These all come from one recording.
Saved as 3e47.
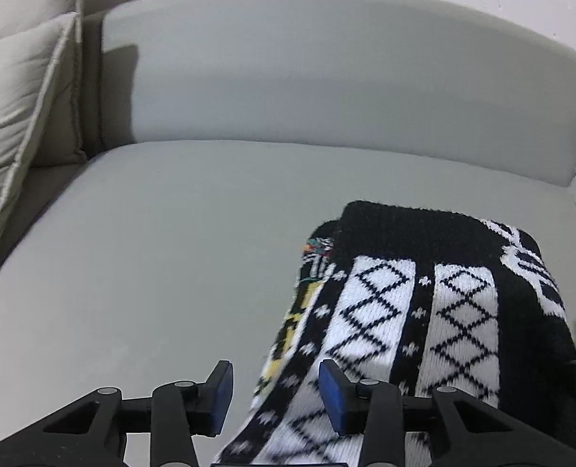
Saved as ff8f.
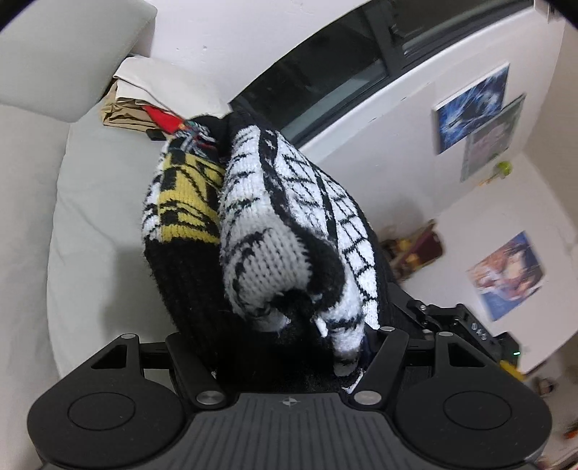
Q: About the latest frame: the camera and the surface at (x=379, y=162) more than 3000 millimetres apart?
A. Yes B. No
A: B
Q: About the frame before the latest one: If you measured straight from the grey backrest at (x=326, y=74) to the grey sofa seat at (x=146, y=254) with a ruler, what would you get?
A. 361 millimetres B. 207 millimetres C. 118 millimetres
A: A
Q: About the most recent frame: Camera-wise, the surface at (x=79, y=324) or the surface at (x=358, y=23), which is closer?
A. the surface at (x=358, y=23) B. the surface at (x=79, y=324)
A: B
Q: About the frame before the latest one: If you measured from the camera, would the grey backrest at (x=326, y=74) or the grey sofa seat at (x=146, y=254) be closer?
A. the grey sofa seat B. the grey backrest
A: A
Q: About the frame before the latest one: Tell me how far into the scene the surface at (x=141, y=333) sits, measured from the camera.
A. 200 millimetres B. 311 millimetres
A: B
